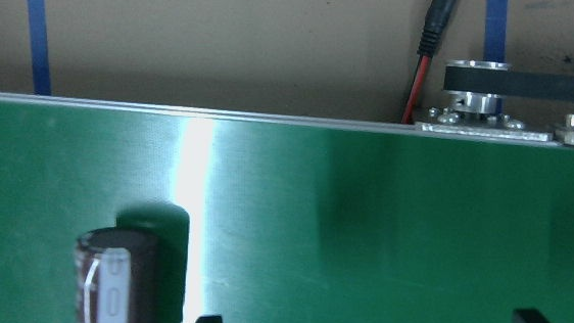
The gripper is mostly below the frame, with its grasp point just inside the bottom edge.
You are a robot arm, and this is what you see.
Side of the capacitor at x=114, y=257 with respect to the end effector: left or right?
left
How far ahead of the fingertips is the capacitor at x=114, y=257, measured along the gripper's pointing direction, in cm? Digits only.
2.1
